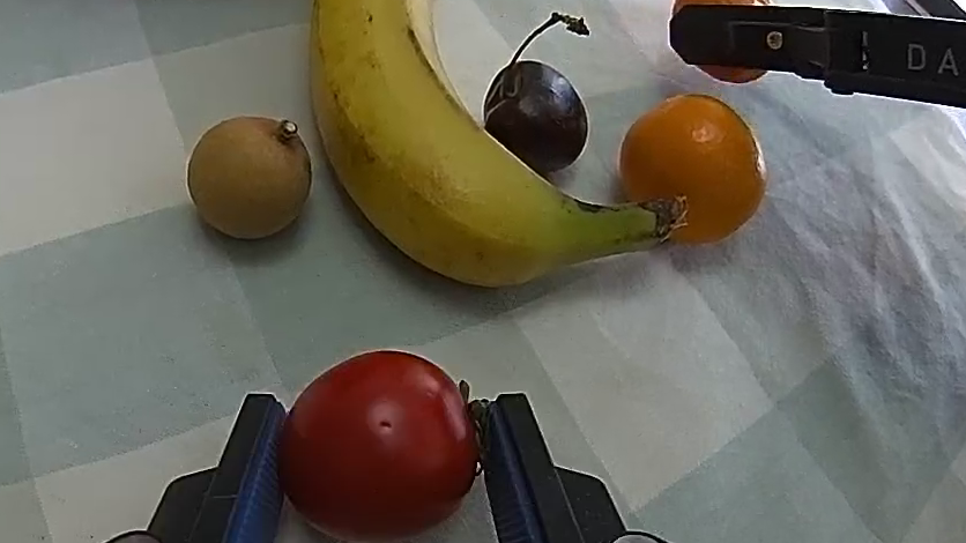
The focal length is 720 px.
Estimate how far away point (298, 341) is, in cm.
15.3
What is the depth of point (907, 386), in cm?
17.0
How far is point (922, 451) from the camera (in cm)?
15.6
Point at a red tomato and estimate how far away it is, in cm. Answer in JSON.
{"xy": [380, 444], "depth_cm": 10.9}
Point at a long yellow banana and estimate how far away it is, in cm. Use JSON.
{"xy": [406, 106], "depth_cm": 15.7}
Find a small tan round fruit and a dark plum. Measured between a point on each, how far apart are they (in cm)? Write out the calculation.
Small tan round fruit: at (249, 178), depth ≈ 15.2 cm
Dark plum: at (536, 119), depth ≈ 18.1 cm
Difference across the image ≈ 7.1 cm
Depth difference = 18.1 - 15.2 = 2.9 cm
Total distance = √(difference across the image² + depth difference²) = √(7.1² + 2.9²) = 7.7 cm
